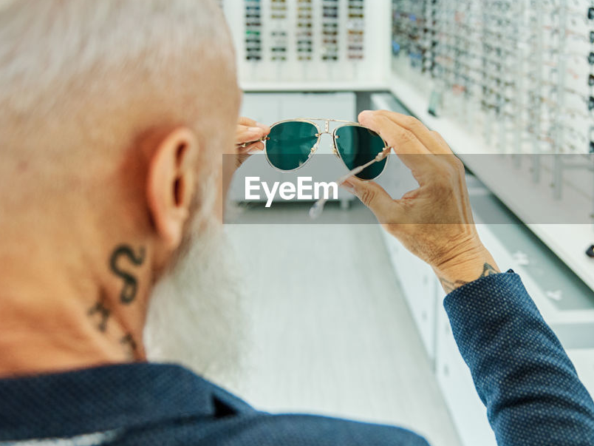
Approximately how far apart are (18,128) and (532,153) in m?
3.53

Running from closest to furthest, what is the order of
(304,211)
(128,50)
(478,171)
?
(128,50) < (478,171) < (304,211)

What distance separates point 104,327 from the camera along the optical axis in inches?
26.8

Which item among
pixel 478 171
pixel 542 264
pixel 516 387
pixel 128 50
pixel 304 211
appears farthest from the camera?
pixel 304 211

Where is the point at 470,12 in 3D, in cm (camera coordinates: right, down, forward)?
(121, -147, 493)

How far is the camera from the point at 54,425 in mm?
610

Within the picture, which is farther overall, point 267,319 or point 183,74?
point 267,319

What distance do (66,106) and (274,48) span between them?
7.99 metres

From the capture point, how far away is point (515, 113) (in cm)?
408

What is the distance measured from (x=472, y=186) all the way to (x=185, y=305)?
339 centimetres

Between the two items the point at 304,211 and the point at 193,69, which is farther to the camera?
the point at 304,211

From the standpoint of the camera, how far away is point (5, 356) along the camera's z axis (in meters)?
0.64

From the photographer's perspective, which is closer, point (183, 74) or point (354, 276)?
point (183, 74)

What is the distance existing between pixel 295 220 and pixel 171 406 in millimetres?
6479

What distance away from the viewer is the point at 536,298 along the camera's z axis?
8.22ft

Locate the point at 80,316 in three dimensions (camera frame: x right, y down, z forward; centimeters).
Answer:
(-19, 8, 66)

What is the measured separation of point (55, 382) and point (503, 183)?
3.21 meters

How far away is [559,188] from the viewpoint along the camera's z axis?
129 inches

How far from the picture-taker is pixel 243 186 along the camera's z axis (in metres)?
1.23

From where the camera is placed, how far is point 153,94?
2.08ft

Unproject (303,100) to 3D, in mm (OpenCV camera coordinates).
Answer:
(74, -1412, 8323)

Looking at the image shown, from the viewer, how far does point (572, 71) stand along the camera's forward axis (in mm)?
3526

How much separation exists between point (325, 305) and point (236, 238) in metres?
4.03
